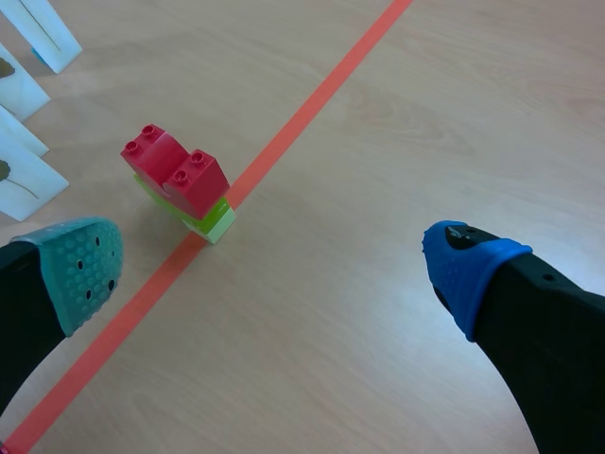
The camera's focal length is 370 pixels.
Q1. How far is the spot at pixel (x=350, y=87) from me, looking through this camera, in inches?
A1. 15.6 in

Q2. How far is the spot at pixel (x=410, y=379) from me, looking through this camera, in inches?
A2. 10.5 in

Q3. How far is the red bricks located at (x=175, y=169) from me, looking through this camera, in inches?
A3. 10.3 in

Q4. How far is the spot at pixel (x=198, y=211) from me, looking through this camera, in inches?
A4. 10.4 in

Q5. How far is the spot at pixel (x=361, y=322) from me, looking through this camera, in inches?
A5. 11.3 in

